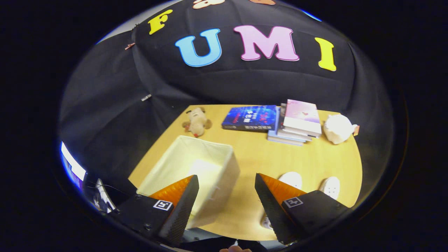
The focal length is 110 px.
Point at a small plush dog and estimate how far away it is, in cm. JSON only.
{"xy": [197, 121], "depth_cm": 60.4}
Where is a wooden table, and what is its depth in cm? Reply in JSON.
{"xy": [308, 161], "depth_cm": 34.1}
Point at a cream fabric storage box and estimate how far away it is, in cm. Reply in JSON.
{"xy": [196, 168], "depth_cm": 41.4}
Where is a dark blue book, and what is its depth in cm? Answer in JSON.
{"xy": [250, 118], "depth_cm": 52.3}
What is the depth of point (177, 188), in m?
0.098
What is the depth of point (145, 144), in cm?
86.8
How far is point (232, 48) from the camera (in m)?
0.508
